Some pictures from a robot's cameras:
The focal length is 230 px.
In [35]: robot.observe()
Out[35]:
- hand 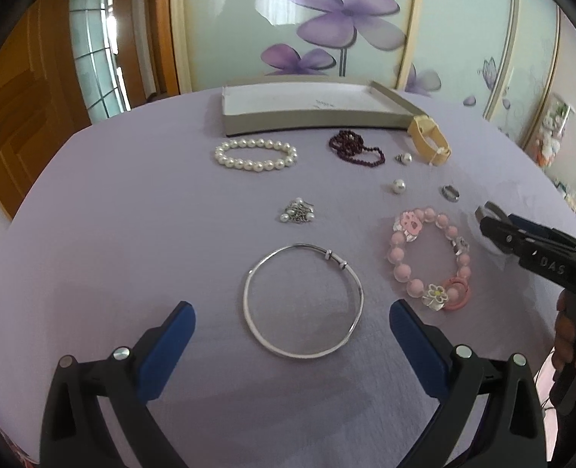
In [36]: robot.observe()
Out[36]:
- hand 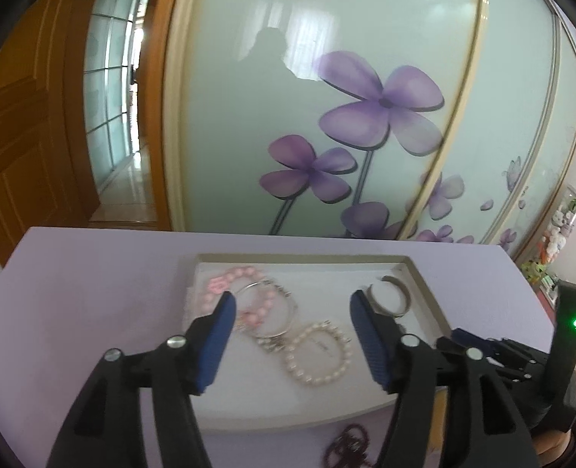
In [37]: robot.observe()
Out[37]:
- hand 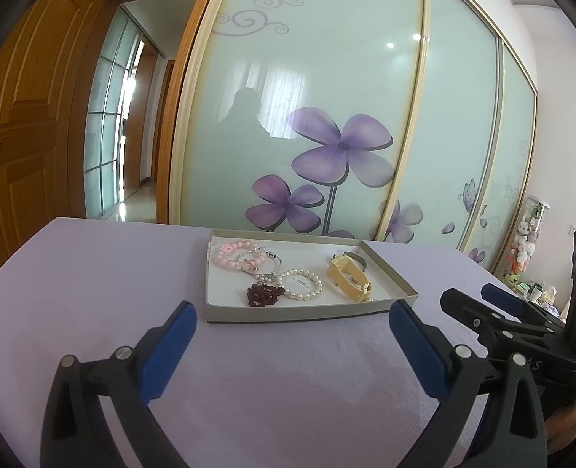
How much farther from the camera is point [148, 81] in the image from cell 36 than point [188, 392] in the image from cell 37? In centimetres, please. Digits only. 24
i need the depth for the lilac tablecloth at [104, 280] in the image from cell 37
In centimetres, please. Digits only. 24
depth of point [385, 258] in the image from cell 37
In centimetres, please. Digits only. 48
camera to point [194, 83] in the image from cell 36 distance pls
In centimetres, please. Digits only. 44
